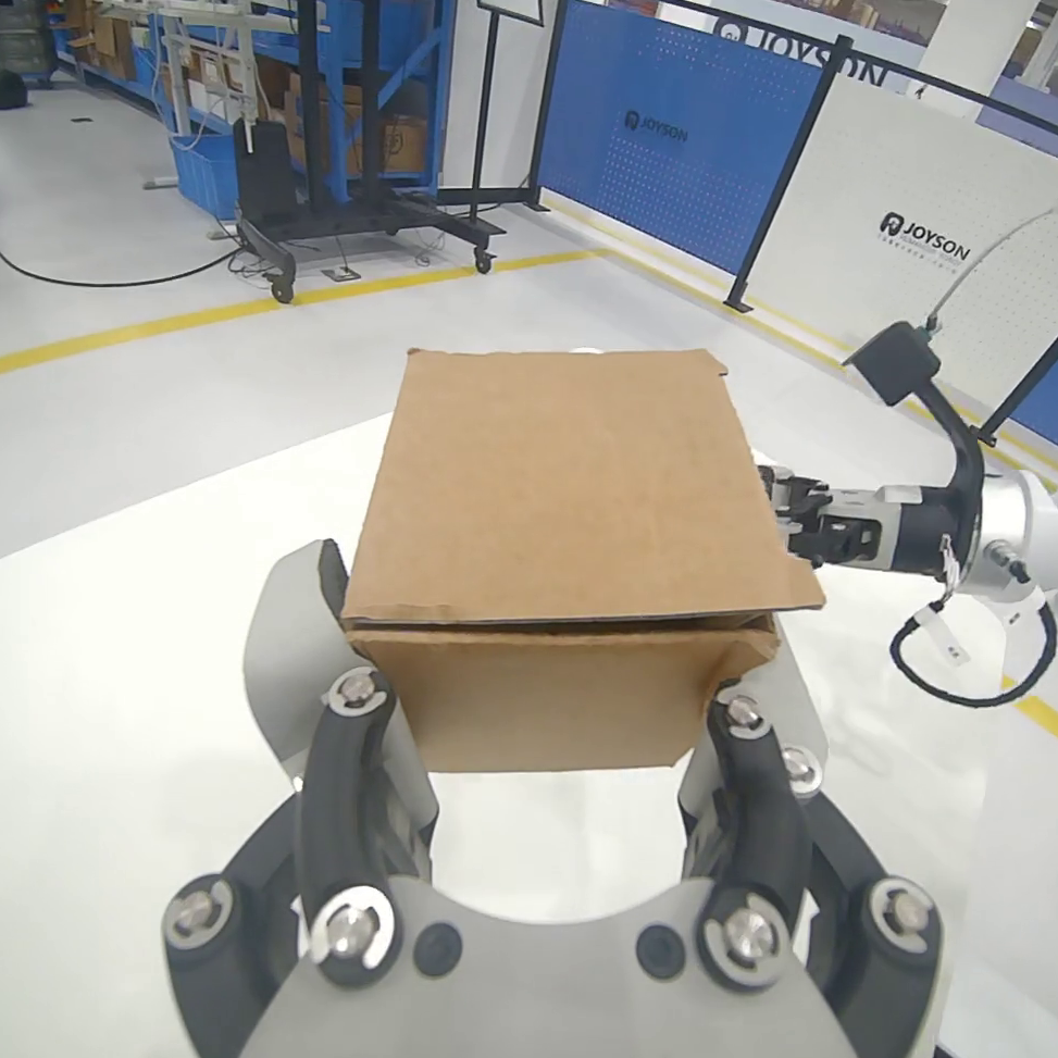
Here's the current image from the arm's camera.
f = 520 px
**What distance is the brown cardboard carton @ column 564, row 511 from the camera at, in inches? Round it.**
around 4 in

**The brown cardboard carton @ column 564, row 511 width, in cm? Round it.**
around 8 cm

